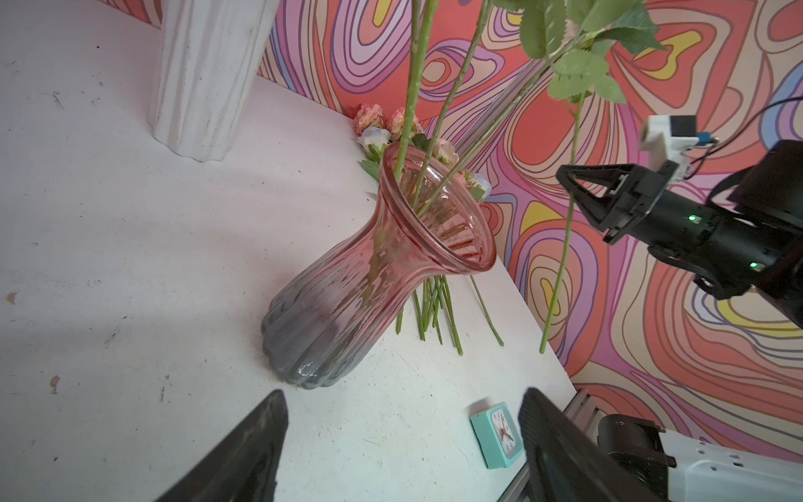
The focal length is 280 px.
### If pixels are streamed from the bottom row upward, does the white vase located at (216,34) arrive after the teal clock located at (494,427)?
yes

### If this scene were split into depth-ordered layers for compositing, would the layer for the teal clock located at (494,427) sit above the layer for the white vase located at (216,34)?
no

### A curtain is lowered over the photo from its top edge. Which of the teal clock located at (494,427) or the white vase located at (216,34) gets covered first?
the white vase

### If the teal clock located at (494,427) were shoved straight away from the white vase located at (216,34), which way would it slide in the camera's view, right or left?
right

### If the wrist camera were rolled a half turn about its viewing axis before the shot, which side of the teal clock located at (494,427) would the white vase located at (216,34) appear on, left or right?
right

